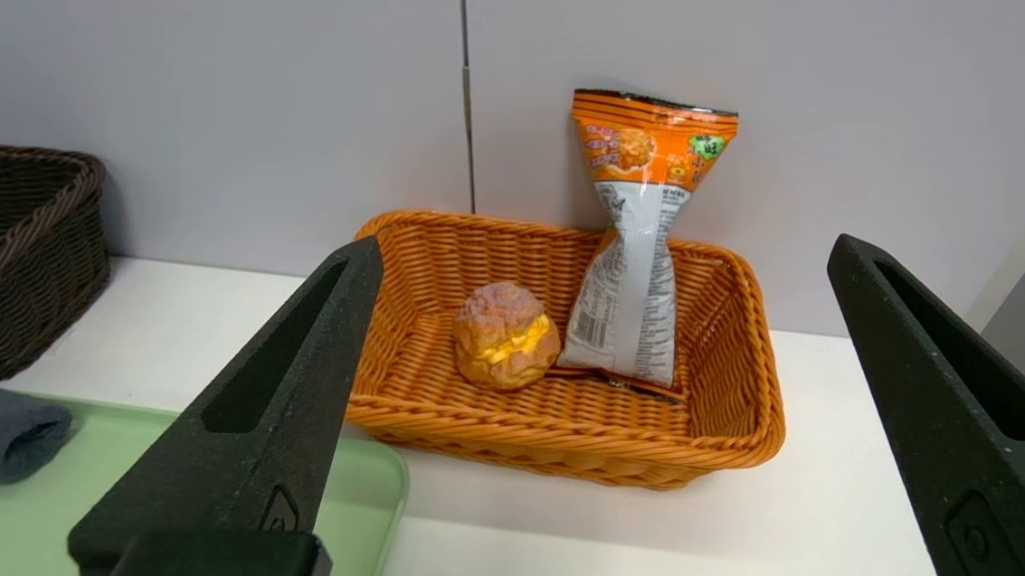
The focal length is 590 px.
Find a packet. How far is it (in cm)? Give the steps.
Pixel: (654, 141)
Edge pixels: (607, 371), (658, 99)
Span in pixels = √((658 − 607)² + (371 − 99)²) = 277 px
True span ≈ 18.7 cm
Distance from the camera = focal length × true span / span in pixels = 590 × 18.7 / 277 = 39.8 cm
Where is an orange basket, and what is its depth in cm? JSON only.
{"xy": [574, 428], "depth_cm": 31.5}
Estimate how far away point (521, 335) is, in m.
0.41
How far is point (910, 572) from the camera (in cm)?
35.2
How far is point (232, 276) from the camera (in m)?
0.53
